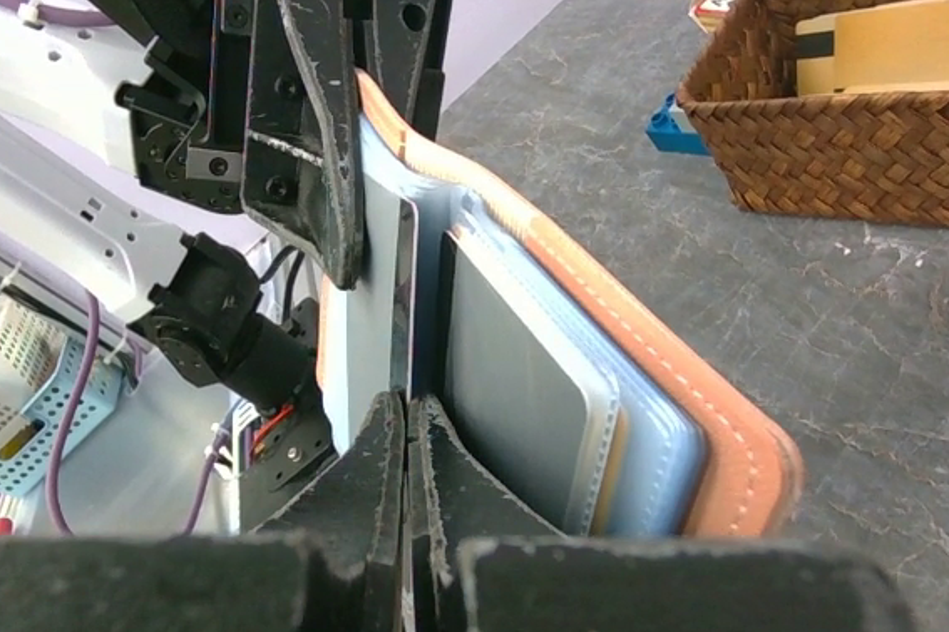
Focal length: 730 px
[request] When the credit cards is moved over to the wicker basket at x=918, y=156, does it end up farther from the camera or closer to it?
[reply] Farther
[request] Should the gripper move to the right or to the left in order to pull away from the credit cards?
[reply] Left
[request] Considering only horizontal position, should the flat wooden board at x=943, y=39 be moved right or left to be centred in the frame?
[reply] Left
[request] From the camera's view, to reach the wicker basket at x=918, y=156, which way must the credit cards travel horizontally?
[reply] Right
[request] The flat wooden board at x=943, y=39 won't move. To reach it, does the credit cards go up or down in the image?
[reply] Up
